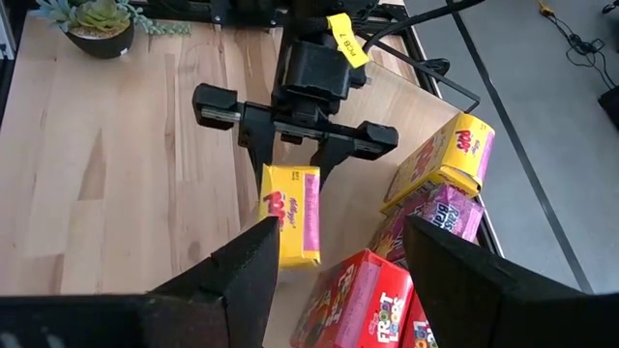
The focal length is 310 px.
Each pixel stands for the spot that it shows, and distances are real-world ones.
Q: The point at [532, 130] is how far from the point at [505, 26]?
A: Around 102 cm.
Q: In three-dimensional space, how far apart are the point at [450, 269] and the point at [548, 172]?
A: Around 232 cm.
Q: Camera distance of the point at [450, 269]?
A: Around 8 cm.
Q: From this vantage point, how far off is the point at [563, 203]?
A: Around 184 cm.
Q: How far would I have to move to get from the point at [563, 203] to the point at [548, 183] in a straight line?
A: Around 14 cm.
